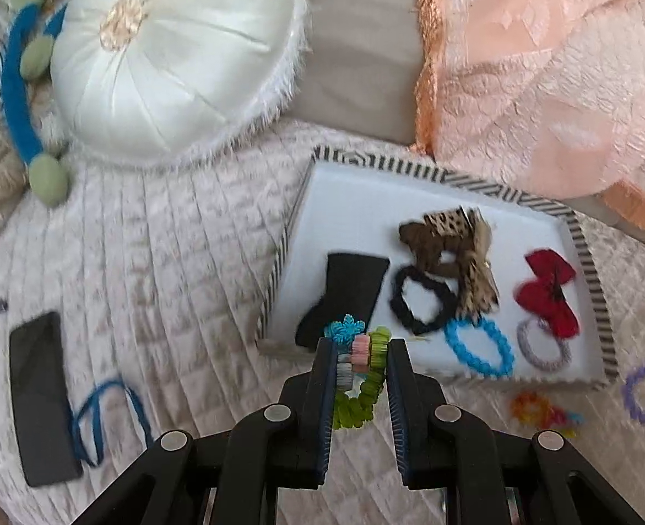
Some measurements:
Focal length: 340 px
Question: How far away does pixel (330, 370) sit from the point where this was shot? Report lengths in cm. Just the number.
Answer: 10.0

Question: How far away does pixel (240, 268) sit from the point where this was shot? Report lengths in cm. Just the number.
Answer: 30.7

Question: How far away does pixel (538, 260) sit from the point where this was shot? Report lengths in cm. Just the number.
Answer: 31.8

Question: How far away does pixel (114, 134) sit from the point where this was shot? Report lengths in cm. Just the number.
Answer: 32.9

